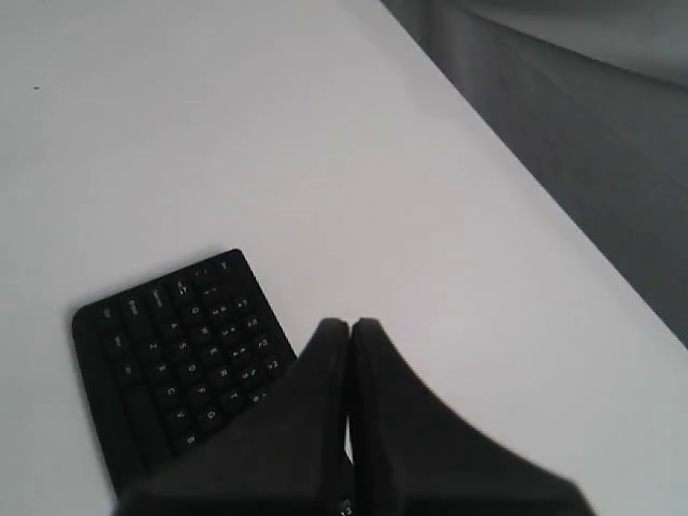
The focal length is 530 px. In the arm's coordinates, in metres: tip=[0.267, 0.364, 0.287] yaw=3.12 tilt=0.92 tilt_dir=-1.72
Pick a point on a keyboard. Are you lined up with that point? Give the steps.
Keyboard: at (180, 352)
Going straight down, the gripper lands at: (264, 511)
Error right in the image ≈ -0.073 m
Error up in the image ≈ 0.104 m
Image right, in the arm's axes = (cos(yaw), sin(yaw)) = (cos(3.12), sin(3.12)) = (-1.000, 0.022)
Image up, in the arm's axes = (-sin(yaw), cos(yaw)) = (-0.022, -1.000)
Move = error right × image right + error up × image up = -0.073 × (-1.000, 0.022) + 0.104 × (-0.022, -1.000) = (0.071, -0.106) m
Goal = tip + move = (0.267, 0.364) + (0.071, -0.106) = (0.338, 0.258) m
Distance to move = √(0.071² + (-0.106)²) = 0.128 m
Lined up (within 0.02 m)? 0.128 ≥ 0.02, so no
